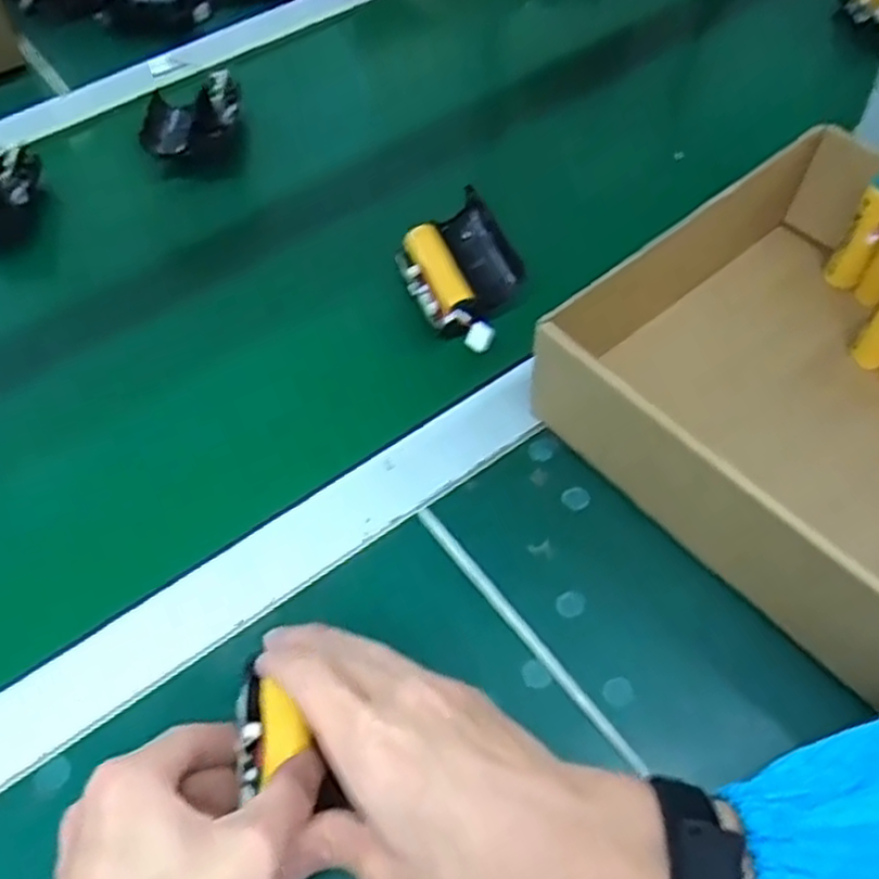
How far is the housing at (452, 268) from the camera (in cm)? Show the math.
Opposite edges: (411, 227), (489, 347)
Real span ≈ 8.7 cm
Span in the image = sqrt((489 - 411)^2 + (347 - 227)^2) = 143 px
Focal length ≈ 800 px
Distance = focal length * real span / span in the image = 800 * 8.7 / 143 = 48.7 cm
